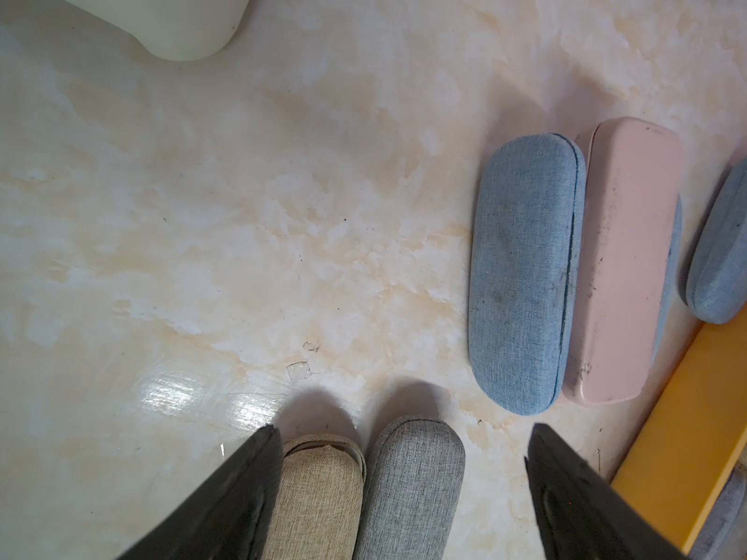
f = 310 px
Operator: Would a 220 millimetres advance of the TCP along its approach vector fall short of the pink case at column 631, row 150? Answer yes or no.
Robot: no
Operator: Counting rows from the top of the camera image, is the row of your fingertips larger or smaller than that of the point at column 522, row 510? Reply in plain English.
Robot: The row number is smaller for the fingertips.
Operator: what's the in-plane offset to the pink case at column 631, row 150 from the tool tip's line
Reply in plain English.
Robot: 129 millimetres to the right and 66 millimetres up in the tool frame.
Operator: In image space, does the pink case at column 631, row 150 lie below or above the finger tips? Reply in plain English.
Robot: In the picture, the pink case at column 631, row 150 is above the finger tips.
